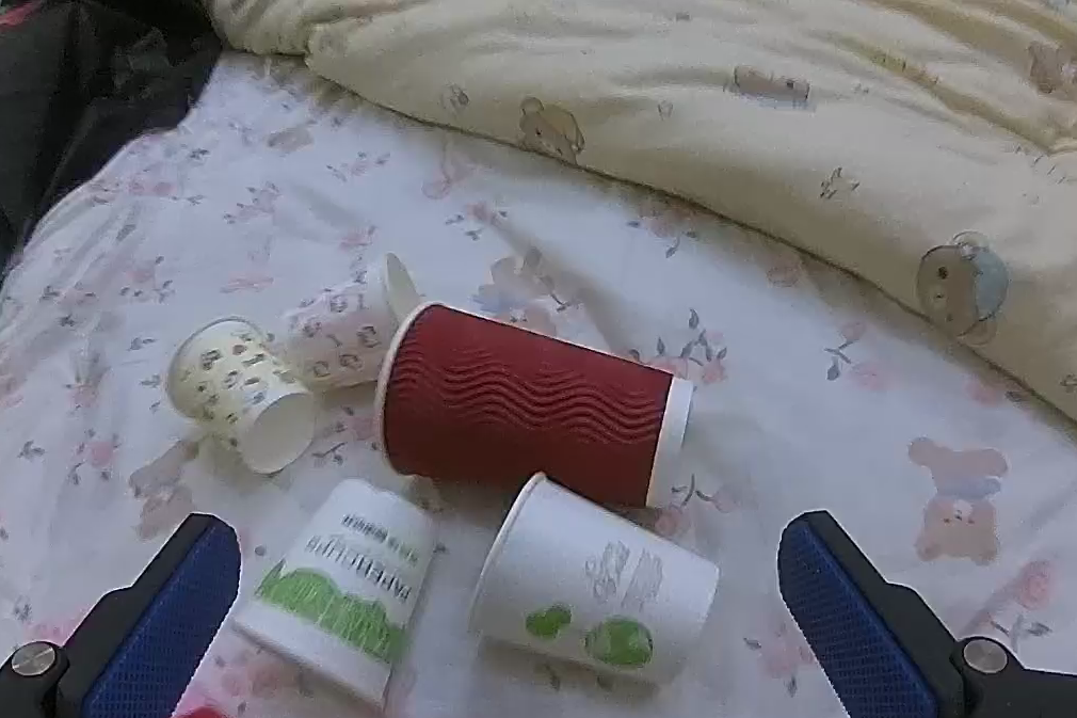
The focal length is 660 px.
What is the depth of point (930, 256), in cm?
27.4
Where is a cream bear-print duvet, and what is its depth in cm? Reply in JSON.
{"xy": [856, 50], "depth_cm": 39.1}
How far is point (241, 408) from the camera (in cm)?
31.6
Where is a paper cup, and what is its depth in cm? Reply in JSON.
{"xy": [595, 600], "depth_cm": 21.7}
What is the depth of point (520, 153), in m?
0.486
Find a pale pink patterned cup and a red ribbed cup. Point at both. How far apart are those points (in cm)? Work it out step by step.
Pale pink patterned cup: at (344, 333), depth ~ 34.2 cm
Red ribbed cup: at (531, 418), depth ~ 27.2 cm
Gap in the image plane ~ 10.3 cm
Depth gap = 34.2 - 27.2 = 7.0 cm
Straight-line distance = sqrt(gap in the image plane**2 + depth gap**2) = sqrt(10.3**2 + 7.0**2) = 12.5 cm
